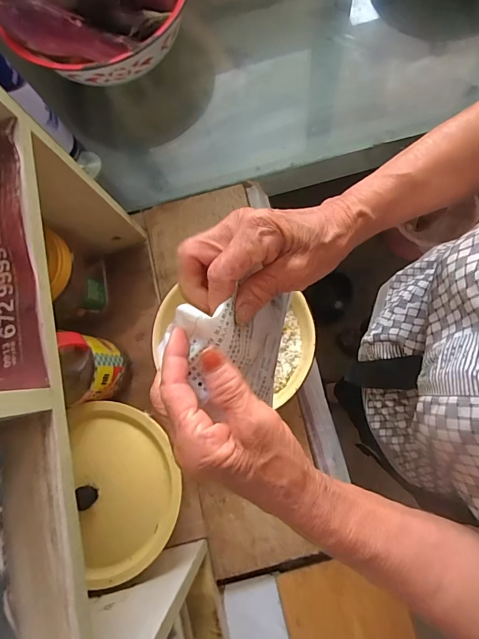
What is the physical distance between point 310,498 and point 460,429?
109mm

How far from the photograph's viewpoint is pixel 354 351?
1.152 m

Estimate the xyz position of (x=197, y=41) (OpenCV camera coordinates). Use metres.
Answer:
(-0.084, -0.565, 0.720)

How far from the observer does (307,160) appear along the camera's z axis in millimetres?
765

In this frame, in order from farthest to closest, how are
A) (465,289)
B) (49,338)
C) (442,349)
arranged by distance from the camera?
(49,338) → (442,349) → (465,289)

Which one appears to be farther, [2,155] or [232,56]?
[232,56]

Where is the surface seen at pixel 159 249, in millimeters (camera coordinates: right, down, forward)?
(-136, -125, 645)

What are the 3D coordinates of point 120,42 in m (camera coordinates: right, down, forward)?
(-0.179, -0.422, 0.548)

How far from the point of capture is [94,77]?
545 mm

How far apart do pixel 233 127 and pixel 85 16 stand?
286 mm

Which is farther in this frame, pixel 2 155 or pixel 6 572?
pixel 2 155

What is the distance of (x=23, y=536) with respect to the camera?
0.909ft

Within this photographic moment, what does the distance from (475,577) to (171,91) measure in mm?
837

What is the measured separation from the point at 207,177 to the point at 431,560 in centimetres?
70.9

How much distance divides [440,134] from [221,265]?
20.8 centimetres

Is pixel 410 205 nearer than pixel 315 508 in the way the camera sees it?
No

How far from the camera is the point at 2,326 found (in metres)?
0.309

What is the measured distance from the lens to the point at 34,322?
1.017 ft

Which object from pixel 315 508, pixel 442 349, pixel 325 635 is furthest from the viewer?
pixel 325 635

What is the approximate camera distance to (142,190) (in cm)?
73.3

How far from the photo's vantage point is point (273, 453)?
0.216 m

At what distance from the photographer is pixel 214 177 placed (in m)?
0.754

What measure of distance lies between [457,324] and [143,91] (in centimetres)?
72.4
